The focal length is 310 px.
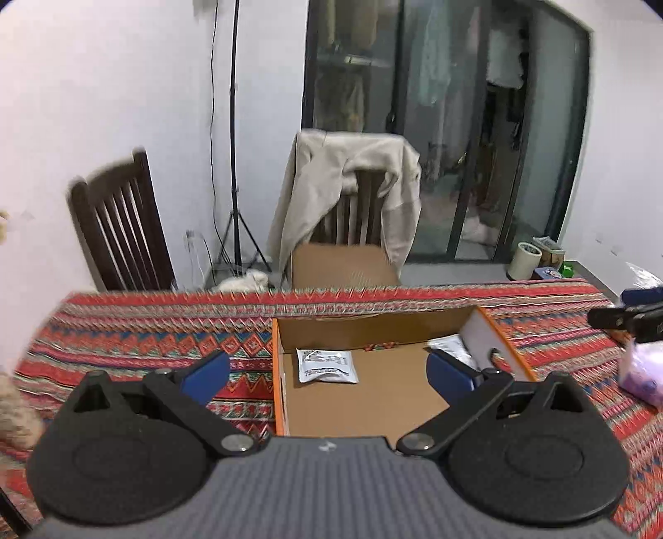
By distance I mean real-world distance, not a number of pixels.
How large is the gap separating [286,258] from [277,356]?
87.3cm

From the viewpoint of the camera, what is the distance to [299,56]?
1.371m

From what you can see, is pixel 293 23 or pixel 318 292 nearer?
pixel 318 292

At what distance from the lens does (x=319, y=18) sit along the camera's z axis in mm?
1312

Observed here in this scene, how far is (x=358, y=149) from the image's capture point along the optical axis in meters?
1.084

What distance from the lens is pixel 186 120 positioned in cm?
111.5

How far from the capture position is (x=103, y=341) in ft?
1.376

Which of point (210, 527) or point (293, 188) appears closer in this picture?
point (210, 527)

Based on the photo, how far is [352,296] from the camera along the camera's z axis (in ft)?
1.916

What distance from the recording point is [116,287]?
2.176 feet

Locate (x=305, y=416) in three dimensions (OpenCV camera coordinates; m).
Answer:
(-0.029, 0.174, 0.358)

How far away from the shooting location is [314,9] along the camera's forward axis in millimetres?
1262

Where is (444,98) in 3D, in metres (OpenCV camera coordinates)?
(0.897, -1.375, 1.987)

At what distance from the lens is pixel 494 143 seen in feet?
7.888

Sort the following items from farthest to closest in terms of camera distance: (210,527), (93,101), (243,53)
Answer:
(243,53) → (93,101) → (210,527)

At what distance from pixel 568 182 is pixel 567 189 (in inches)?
2.39

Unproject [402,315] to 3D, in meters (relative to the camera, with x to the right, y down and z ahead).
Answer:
(0.108, 0.057, 0.443)

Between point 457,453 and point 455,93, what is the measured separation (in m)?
2.522

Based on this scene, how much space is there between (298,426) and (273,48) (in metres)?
1.689

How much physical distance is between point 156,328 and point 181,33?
1.227 m

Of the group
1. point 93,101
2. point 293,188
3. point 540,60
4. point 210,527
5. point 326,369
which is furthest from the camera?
point 540,60

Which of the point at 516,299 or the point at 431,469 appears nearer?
the point at 431,469

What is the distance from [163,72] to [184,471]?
1256 millimetres
